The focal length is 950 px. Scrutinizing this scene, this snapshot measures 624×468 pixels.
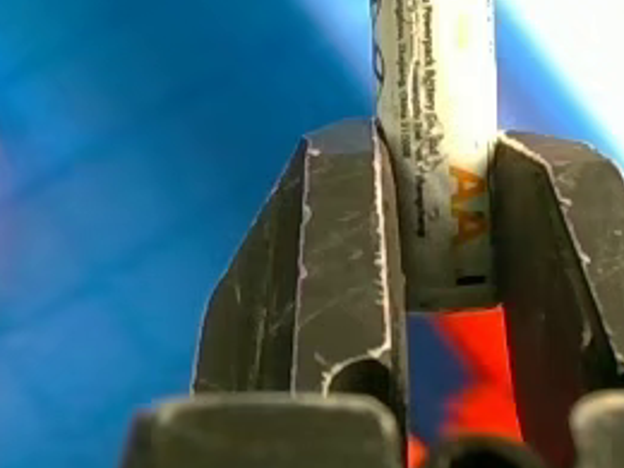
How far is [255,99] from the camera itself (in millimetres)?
222

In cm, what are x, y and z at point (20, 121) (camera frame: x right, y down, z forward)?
(-6.6, -2.6, 21.7)

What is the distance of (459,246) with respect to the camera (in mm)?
100

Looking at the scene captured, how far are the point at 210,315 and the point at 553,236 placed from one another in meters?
0.029

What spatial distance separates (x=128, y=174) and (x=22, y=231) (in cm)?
2.6

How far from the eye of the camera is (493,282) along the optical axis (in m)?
0.100

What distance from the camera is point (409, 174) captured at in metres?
0.100

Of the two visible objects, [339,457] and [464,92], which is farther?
[464,92]

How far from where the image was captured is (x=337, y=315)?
68mm

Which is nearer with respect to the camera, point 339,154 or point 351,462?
point 351,462

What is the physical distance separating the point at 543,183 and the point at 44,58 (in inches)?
6.44

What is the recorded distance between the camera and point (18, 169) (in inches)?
8.45

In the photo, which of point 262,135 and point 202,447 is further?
point 262,135

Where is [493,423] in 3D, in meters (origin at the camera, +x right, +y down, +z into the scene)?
(0.039, 0.040, 0.206)

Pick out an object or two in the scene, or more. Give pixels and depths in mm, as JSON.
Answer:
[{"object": "battery", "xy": [430, 73], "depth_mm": 100}]

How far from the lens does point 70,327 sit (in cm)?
20.7

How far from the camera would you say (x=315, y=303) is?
70 millimetres

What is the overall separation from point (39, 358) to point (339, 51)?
0.097 metres
